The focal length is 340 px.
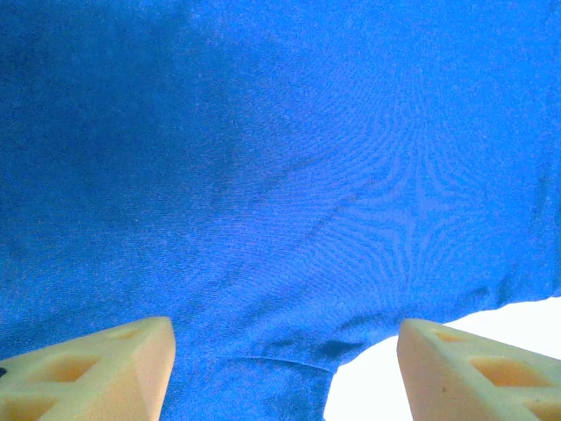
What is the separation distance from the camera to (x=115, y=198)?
5.86 inches

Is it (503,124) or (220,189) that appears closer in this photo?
(220,189)

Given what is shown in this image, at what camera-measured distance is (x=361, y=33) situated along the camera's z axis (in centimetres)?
21.8

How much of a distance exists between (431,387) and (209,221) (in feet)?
0.404

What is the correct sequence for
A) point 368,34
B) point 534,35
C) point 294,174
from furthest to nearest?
point 534,35 > point 368,34 > point 294,174

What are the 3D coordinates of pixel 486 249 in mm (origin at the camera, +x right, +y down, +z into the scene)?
(177, 34, 290)

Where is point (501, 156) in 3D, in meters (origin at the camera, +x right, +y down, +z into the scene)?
(0.197, -0.048, 0.301)

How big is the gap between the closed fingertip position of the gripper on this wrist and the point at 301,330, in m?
0.111

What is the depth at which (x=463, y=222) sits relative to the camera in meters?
0.273

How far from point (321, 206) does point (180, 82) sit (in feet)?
0.335

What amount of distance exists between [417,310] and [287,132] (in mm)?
162

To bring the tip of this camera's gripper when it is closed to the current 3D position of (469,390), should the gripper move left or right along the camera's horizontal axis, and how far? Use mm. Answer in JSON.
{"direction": "right", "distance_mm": 32}

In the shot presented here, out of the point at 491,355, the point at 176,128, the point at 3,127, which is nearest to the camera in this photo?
the point at 491,355

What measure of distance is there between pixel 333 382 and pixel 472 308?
14.5 cm

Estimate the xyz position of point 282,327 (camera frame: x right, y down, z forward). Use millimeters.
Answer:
(1, 66, 191)

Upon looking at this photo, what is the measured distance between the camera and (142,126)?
0.154m

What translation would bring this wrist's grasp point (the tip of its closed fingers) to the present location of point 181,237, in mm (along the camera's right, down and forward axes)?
(-49, -21, 71)

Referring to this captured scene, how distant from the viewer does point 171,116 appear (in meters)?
0.160

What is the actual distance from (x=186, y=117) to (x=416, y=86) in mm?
171

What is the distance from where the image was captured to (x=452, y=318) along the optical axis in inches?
10.52

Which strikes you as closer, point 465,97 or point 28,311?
point 28,311

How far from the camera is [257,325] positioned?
18.3cm

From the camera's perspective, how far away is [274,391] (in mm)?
185

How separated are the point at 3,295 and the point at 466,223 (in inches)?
11.71

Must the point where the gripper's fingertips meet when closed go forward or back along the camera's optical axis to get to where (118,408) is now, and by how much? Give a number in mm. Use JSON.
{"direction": "back", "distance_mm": 28}

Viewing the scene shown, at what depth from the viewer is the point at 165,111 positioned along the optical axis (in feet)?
0.521

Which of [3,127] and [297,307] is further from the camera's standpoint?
[297,307]
